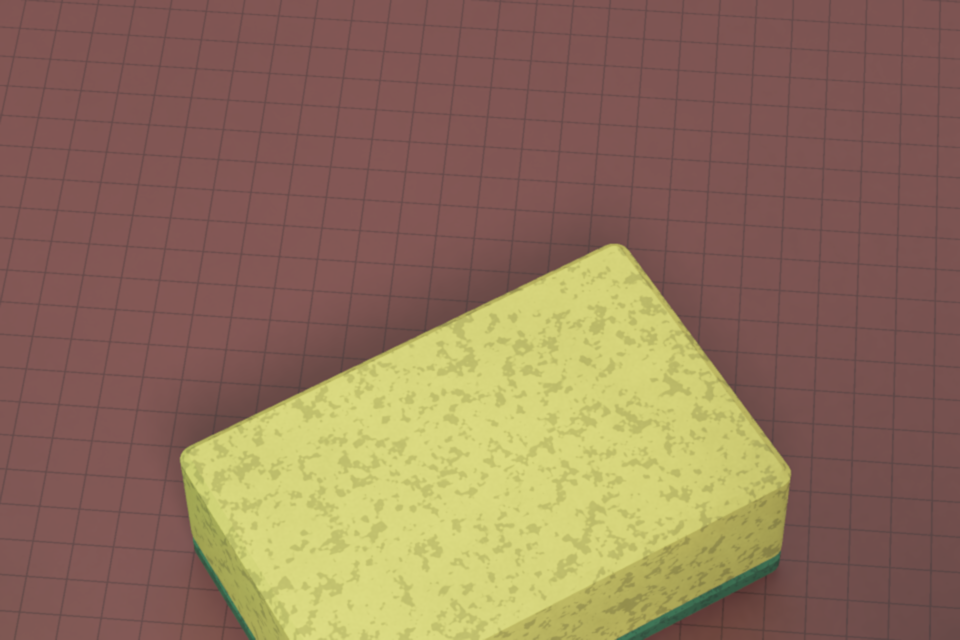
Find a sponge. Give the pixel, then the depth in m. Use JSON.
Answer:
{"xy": [498, 479], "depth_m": 0.714}

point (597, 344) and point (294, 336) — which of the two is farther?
point (294, 336)

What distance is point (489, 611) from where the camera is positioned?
2.282 feet

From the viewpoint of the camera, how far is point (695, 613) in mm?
740

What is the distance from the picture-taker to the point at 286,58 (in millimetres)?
829

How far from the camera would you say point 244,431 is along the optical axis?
0.721 metres

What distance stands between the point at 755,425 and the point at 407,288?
10.6 cm

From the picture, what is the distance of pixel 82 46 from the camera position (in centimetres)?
83.2

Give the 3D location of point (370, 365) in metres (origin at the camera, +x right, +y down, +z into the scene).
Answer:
(-0.024, 0.010, 0.730)

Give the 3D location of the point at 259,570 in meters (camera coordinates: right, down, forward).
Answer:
(-0.046, 0.052, 0.702)

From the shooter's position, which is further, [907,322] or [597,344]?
[907,322]

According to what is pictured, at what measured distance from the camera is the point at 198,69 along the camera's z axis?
82.7 cm

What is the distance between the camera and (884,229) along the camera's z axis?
31.42 inches

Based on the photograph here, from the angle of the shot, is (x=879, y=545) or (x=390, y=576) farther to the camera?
(x=879, y=545)

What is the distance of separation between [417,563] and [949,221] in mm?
174

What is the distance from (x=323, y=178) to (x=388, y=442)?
109mm

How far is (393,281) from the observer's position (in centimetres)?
79.1

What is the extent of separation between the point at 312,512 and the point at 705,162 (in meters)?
0.156
